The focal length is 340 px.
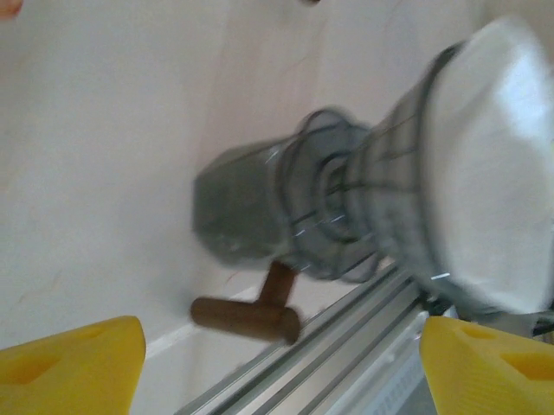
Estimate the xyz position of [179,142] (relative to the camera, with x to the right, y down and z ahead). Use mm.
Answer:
(-67, -45, 234)

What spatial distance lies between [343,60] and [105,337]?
351 mm

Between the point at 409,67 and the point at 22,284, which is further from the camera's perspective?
the point at 409,67

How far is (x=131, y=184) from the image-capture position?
0.212 m

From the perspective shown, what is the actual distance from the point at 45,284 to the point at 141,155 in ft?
0.299

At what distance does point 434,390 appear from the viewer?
0.283 ft

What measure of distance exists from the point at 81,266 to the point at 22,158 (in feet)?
0.214

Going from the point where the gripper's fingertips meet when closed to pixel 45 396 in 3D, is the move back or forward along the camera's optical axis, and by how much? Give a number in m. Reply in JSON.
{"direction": "back", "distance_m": 0.036}

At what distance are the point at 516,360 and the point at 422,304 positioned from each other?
38.1cm

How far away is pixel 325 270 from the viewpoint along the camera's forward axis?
17.2cm

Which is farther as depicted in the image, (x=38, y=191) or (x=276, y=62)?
(x=276, y=62)

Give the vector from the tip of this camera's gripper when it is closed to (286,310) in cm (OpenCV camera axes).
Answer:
(0.3, 1.5, 7.0)

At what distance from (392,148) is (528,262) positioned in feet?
0.188

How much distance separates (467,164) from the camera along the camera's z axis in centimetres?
10.0

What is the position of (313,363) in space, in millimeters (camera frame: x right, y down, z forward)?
(32, 138, 298)

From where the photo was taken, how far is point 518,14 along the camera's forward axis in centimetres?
58.7

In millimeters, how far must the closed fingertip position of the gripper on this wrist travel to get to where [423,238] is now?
51

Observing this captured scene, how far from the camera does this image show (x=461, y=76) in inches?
4.16

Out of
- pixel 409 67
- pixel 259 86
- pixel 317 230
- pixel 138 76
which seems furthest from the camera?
pixel 409 67

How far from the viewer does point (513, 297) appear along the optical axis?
107 millimetres

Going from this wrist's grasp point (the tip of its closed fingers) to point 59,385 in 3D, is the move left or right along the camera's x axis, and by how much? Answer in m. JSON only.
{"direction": "left", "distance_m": 0.041}

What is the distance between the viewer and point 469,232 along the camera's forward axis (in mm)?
101

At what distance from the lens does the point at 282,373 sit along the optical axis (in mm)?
275

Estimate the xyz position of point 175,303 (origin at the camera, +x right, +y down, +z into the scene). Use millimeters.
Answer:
(-67, 63, 223)

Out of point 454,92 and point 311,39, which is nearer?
point 454,92

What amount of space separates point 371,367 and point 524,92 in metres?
0.311

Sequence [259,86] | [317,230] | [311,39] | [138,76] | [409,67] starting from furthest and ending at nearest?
[409,67] → [311,39] → [259,86] → [138,76] → [317,230]
